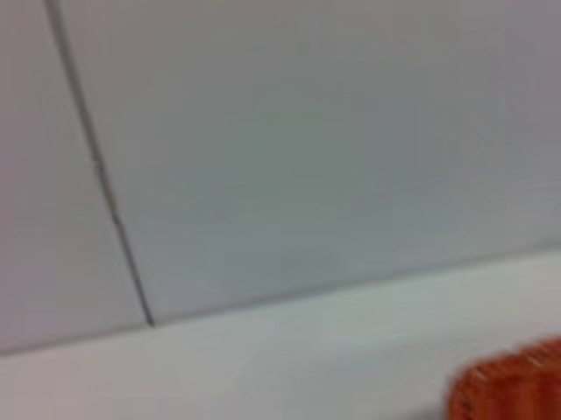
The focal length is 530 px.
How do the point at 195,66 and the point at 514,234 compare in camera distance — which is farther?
the point at 514,234

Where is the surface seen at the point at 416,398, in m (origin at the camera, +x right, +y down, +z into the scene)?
(0.096, 0.127, 0.366)

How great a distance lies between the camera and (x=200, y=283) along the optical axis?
16.89 inches

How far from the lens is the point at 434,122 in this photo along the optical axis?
15.22 inches

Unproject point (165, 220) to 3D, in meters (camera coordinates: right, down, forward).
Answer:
(-0.081, 0.006, 0.393)

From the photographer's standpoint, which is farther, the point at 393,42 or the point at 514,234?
the point at 514,234

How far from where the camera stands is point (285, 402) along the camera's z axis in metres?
0.377

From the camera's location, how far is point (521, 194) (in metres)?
0.439

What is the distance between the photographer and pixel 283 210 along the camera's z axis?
0.405 metres

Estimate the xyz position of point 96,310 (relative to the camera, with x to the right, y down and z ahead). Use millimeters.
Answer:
(-141, 78, 426)

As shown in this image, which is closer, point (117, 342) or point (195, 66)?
point (195, 66)

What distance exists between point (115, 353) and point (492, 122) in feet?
1.109

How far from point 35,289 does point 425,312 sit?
30.1cm

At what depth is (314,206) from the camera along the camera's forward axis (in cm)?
40.8

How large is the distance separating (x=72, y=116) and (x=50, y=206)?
6.9cm

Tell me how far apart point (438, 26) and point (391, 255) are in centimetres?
18.5

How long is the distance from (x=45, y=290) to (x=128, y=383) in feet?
0.310

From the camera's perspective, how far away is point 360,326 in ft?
1.390

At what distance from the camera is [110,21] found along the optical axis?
0.313m

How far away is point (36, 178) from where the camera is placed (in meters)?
0.356

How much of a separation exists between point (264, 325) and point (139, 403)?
0.365ft
